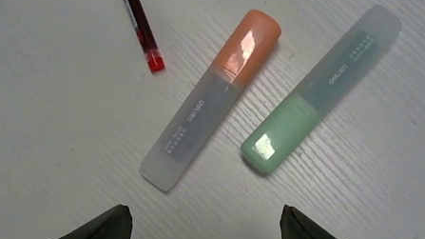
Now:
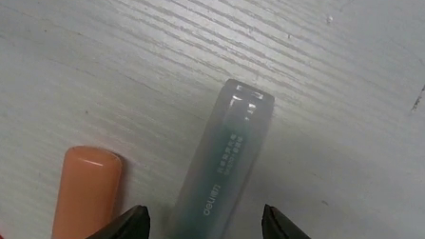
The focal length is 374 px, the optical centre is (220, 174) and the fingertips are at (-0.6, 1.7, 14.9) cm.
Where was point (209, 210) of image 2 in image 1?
[333, 81]
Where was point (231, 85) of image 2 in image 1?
[377, 8]
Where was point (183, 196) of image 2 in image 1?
[318, 67]
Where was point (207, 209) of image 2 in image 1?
[332, 80]
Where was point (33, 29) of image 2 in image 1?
out of view
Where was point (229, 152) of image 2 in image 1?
[361, 47]
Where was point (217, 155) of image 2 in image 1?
[352, 46]
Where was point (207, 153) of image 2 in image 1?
[346, 43]
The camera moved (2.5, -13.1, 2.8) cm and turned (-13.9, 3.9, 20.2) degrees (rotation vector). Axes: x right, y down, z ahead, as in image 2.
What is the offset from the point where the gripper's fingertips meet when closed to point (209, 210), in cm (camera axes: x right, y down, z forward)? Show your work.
In image 1: (333, 81)
Lens distortion: small
With the camera's turn undone = (333, 81) rotated by (13.9, -3.9, -20.2) degrees = (258, -53)
Parallax in y = -53 − 210 = -263 px
Pixels from centre = -53 − 174 = -227 px
Depth = (focal length × move down − pixels from centre × move ahead) ÷ parallax = (374 × (-13.1) − (-227) × 2.8) ÷ (-263) = (-4899.4 − (-635.6)) ÷ (-263) = -4263.8 ÷ (-263) = 16.2 cm
Right of the camera = (x − centre x) × depth ÷ focal length = (209 − 220) × 16.2 ÷ 374 = -0.5 cm
Down from the camera = (y − centre y) × depth ÷ focal length = (210 − 174) × 16.2 ÷ 374 = 1.6 cm
Offset = (right, down, depth) − fingertips = (-0.5, 1.6, 16.2) − (-0.6, 1.7, 14.9) = (0.1, -0.1, 1.3) cm
Between the fingers? maybe
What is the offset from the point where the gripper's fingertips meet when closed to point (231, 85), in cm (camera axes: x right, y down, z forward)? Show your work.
In image 1: (377, 8)
Lens distortion: small
With the camera's turn undone = (377, 8) rotated by (13.9, -3.9, -20.2) degrees = (279, -159)
Parallax in y = -159 − 85 = -244 px
Pixels from centre = -159 − 174 = -333 px
Depth = (focal length × move down − pixels from centre × move ahead) ÷ parallax = (374 × (-13.1) − (-333) × 2.8) ÷ (-244) = (-4899.4 − (-932.4)) ÷ (-244) = -3967 ÷ (-244) = 16.3 cm
Right of the camera = (x − centre x) × depth ÷ focal length = (231 − 220) × 16.3 ÷ 374 = 0.5 cm
Down from the camera = (y − centre y) × depth ÷ focal length = (85 − 174) × 16.3 ÷ 374 = -3.9 cm
Offset = (right, down, depth) − fingertips = (0.5, -3.9, 16.3) − (-0.6, 1.7, 14.9) = (1.1, -5.6, 1.4) cm
Between the fingers? no
